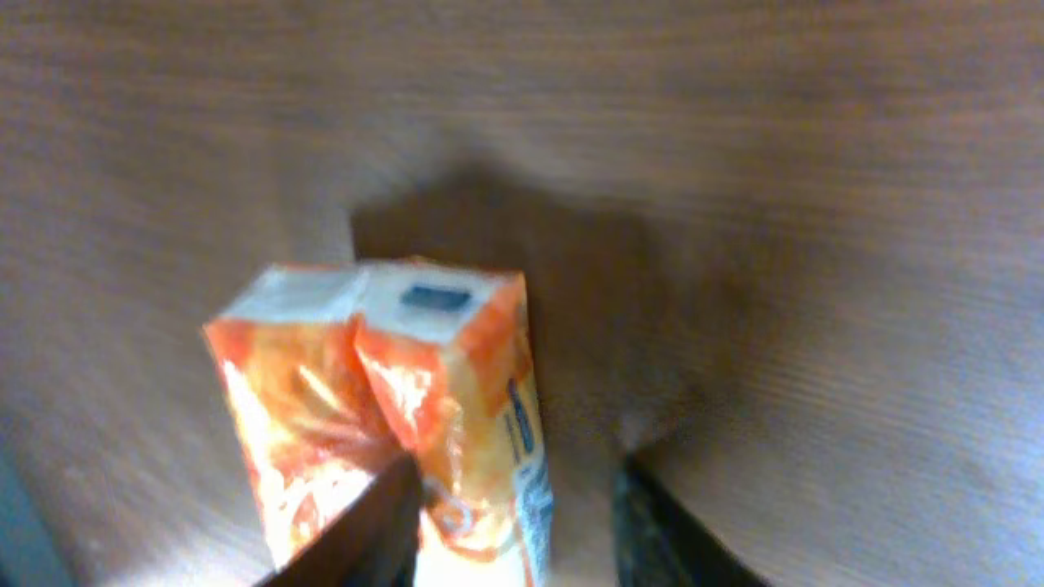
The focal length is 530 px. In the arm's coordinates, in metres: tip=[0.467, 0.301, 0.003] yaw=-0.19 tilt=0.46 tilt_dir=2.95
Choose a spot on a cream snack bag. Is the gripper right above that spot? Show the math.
Cream snack bag: at (418, 341)
Spot straight below the gripper: (516, 485)
Error right in the image ≈ -0.008 m
Error up in the image ≈ 0.035 m
Image right, in the arm's axes = (cos(yaw), sin(yaw)) = (cos(-0.19), sin(-0.19)) = (0.982, -0.189)
Image up, in the arm's axes = (-sin(yaw), cos(yaw)) = (0.189, 0.982)
Move = error right × image right + error up × image up = -0.008 × (0.982, -0.189) + 0.035 × (0.189, 0.982) = (-0.001, 0.036) m
Target = tip + move = (0.467, 0.301) + (-0.001, 0.036) = (0.466, 0.337) m
Distance to move = √((-0.001)² + 0.036²) = 0.036 m
Lined up (within 0.02 m)? 0.036 ≥ 0.02, so no
